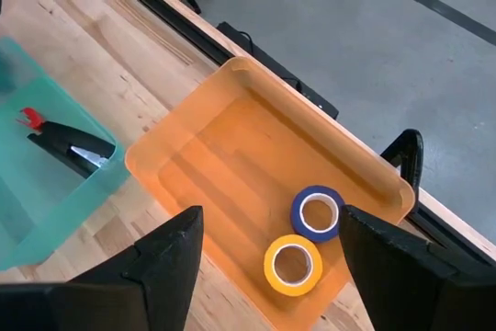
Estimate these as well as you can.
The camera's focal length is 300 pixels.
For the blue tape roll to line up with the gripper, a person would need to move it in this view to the left.
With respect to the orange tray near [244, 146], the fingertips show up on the right side of the frame.
